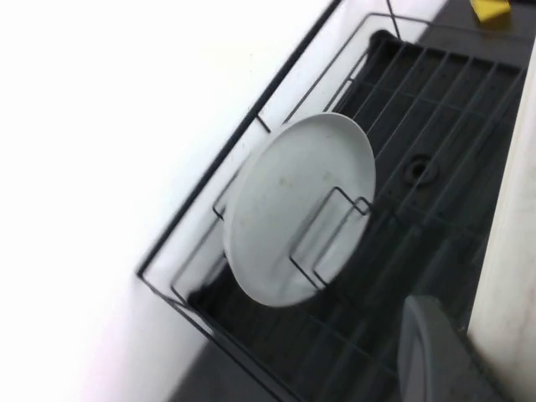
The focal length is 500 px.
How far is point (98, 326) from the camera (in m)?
0.496
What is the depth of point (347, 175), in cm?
51.3
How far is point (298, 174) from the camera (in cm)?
46.2
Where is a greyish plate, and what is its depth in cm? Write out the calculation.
Pixel: (297, 209)
Opposite edges: (243, 291), (355, 122)
Apparent size = √((355 - 243)² + (291 - 122)²) = 203 px
True size ≈ 18.4 cm
Distance = focal length · true size / apparent size = 500 · 18.4 / 203 = 45.3 cm
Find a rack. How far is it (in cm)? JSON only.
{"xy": [451, 92], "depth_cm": 63.1}
